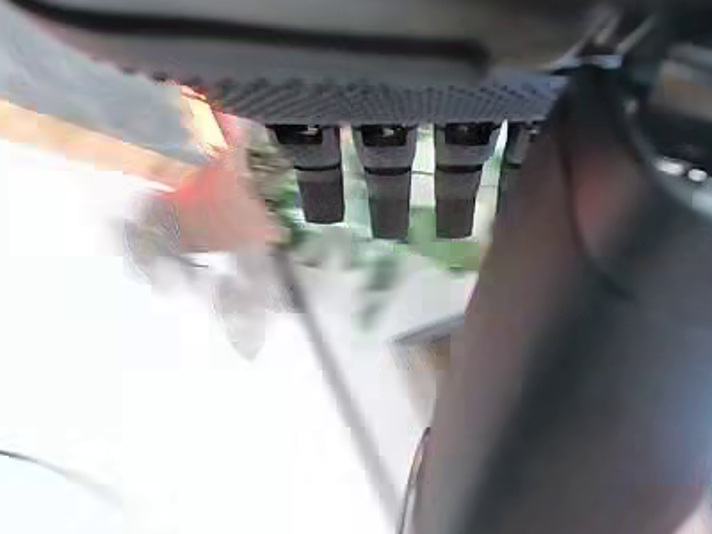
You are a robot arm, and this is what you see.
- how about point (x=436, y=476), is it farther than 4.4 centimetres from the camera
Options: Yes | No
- Yes
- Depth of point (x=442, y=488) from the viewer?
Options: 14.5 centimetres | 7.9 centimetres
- 7.9 centimetres
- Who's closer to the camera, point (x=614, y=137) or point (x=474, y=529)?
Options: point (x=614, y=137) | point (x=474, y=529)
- point (x=614, y=137)
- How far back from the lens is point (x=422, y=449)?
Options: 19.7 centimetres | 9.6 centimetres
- 9.6 centimetres
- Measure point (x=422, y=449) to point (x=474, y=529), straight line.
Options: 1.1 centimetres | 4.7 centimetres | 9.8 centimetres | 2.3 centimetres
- 2.3 centimetres
